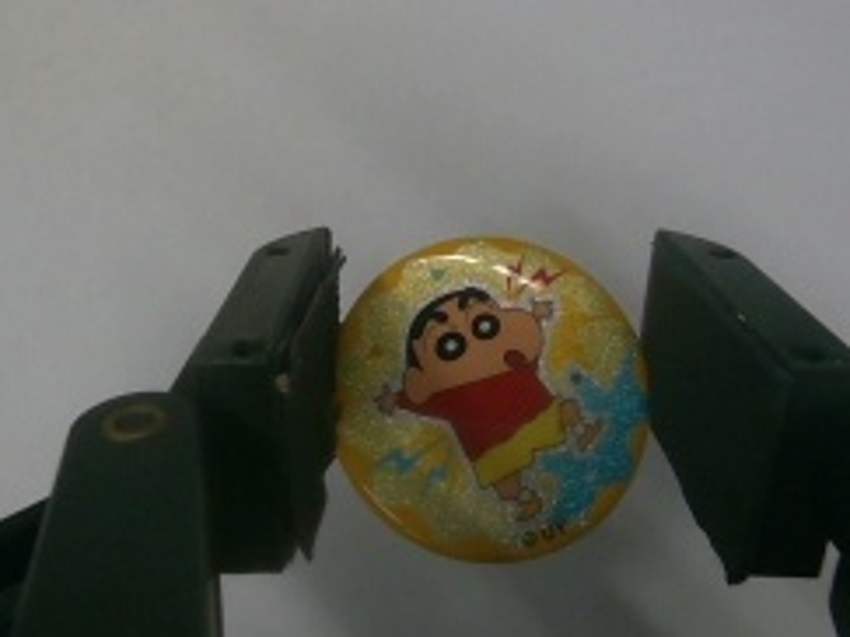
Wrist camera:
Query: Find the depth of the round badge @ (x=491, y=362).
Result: 3.5 inches.
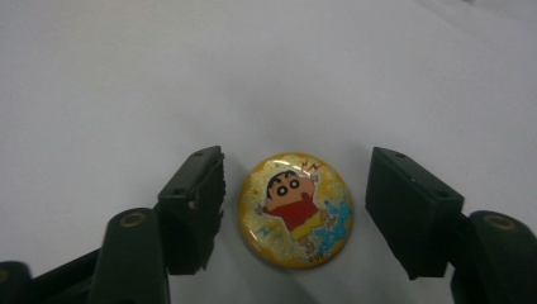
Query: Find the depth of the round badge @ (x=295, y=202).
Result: 4.2 inches.
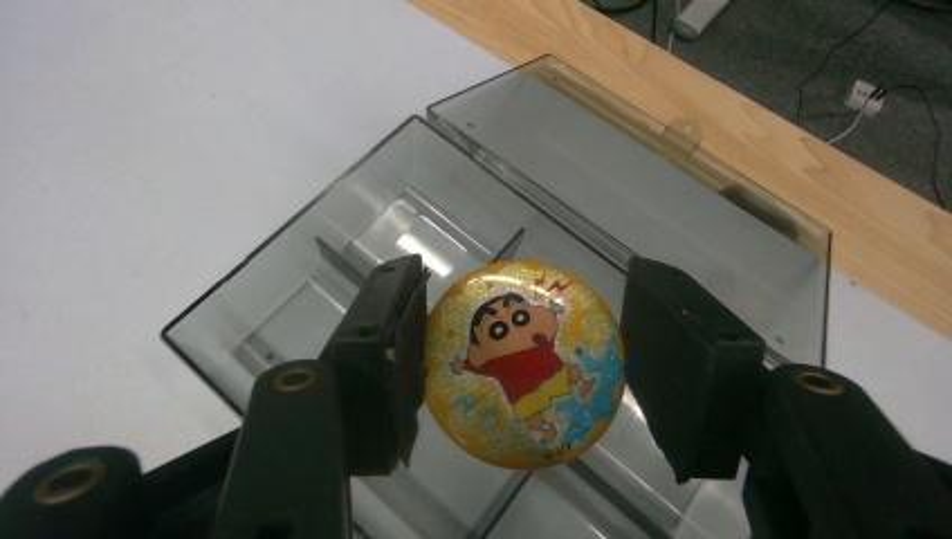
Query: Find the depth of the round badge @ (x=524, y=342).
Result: 3.4 inches.
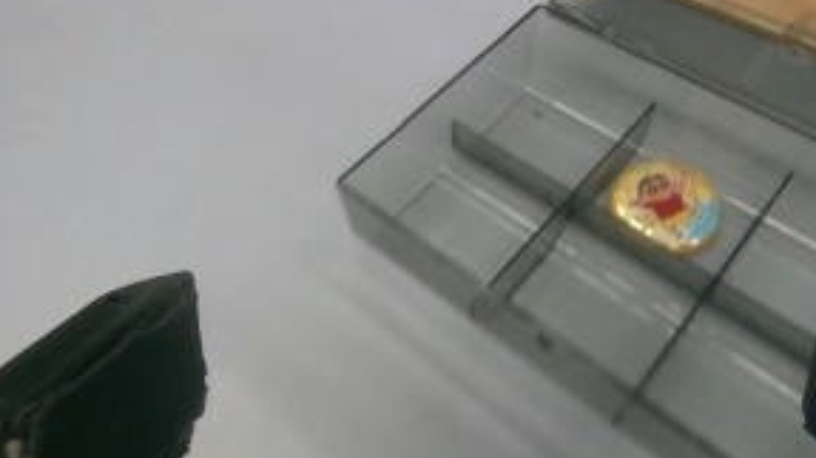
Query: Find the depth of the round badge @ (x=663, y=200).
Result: 10.0 inches.
